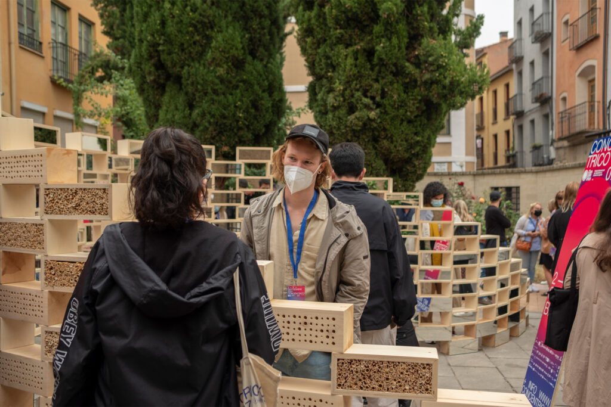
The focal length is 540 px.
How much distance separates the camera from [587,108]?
33.2ft

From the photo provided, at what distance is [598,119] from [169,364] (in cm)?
888

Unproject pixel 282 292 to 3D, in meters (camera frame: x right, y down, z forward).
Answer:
(-0.11, 0.45, 2.69)

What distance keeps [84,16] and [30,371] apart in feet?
43.2

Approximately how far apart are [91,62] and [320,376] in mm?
13044

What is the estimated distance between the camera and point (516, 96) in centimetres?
2889

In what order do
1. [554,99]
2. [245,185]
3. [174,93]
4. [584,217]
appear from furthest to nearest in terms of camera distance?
[554,99], [174,93], [245,185], [584,217]

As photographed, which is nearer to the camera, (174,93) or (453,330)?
(453,330)

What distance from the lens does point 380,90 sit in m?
10.3

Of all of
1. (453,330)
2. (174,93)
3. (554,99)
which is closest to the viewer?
(453,330)

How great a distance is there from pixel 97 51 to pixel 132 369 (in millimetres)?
14325

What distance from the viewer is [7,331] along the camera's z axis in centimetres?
345

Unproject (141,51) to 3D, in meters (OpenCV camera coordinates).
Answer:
(-3.15, -2.91, 10.31)

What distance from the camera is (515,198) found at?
1884cm

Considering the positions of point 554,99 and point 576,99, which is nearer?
point 576,99

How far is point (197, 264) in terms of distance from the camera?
1.63 metres

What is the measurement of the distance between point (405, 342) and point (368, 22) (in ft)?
24.9

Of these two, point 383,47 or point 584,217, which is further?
point 383,47

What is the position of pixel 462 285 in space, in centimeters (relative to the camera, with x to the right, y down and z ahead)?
(202, 105, 692)

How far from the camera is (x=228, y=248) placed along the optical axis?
1.68 metres

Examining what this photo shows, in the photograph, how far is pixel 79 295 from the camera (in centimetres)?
170

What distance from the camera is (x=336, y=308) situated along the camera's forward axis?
7.63 ft

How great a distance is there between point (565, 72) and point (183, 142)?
33.7 feet
